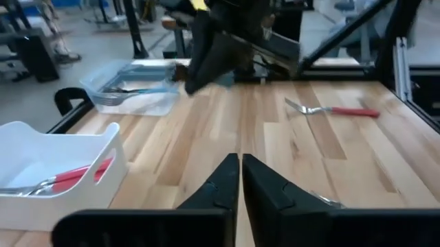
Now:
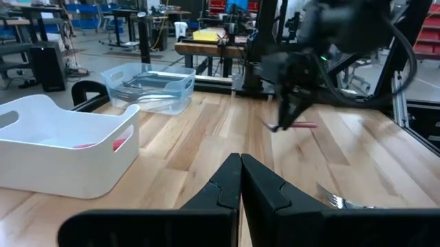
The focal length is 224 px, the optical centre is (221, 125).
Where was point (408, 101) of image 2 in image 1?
[411, 69]
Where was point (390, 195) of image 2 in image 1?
[388, 191]
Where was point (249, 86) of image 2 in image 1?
[240, 69]
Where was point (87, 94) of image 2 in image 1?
[71, 101]
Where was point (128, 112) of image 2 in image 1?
[108, 132]
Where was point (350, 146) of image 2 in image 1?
[348, 133]
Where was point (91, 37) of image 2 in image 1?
[76, 15]
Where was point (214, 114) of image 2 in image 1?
[204, 109]
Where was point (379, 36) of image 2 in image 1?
moved
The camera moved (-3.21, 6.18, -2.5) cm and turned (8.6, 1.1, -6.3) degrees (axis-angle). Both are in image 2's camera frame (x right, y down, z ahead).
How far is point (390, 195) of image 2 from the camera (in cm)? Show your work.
Same point in image 1: (388, 191)
Lens distortion: small
Without the rotation = (388, 191) rotated by (-8.6, -1.1, 6.3) degrees = (381, 247)
Disparity in y = 247 - 195 = 52 px
Pixels from centre = 247 - 125 = 122 px
Depth = (focal length * move down - pixels from centre * move ahead) / disparity = (224 * 6.18 - 122 * (-2.5)) / 52 = (1384.32 - (-305)) / 52 = 1689.32 / 52 = 32.5 cm
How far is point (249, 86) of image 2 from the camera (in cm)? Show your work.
Same point in image 1: (240, 69)
Lens distortion: small
Without the rotation = (240, 69) rotated by (-8.6, -1.1, 6.3) degrees = (239, 106)
Disparity in y = 106 - 86 = 20 px
Pixels from centre = 106 - 125 = -19 px
Depth = (focal length * move down - pixels from centre * move ahead) / disparity = (224 * 6.18 - (-19) * (-2.5)) / 20 = (1384.32 - 47.5) / 20 = 1336.82 / 20 = 66.8 cm
